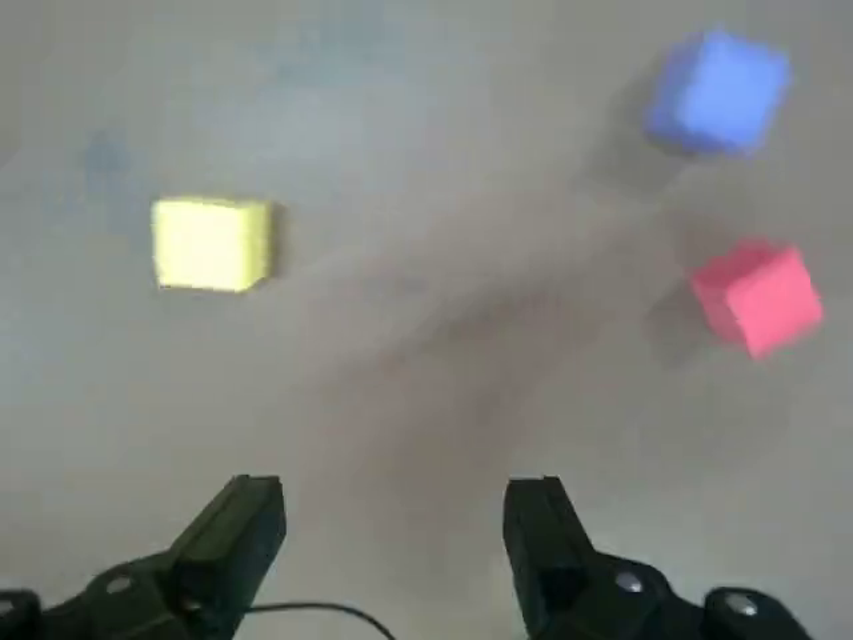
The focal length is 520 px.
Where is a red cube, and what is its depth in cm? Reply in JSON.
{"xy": [756, 294], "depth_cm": 38.9}
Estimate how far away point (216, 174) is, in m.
0.411
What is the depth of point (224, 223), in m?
0.367
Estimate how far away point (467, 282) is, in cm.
44.3
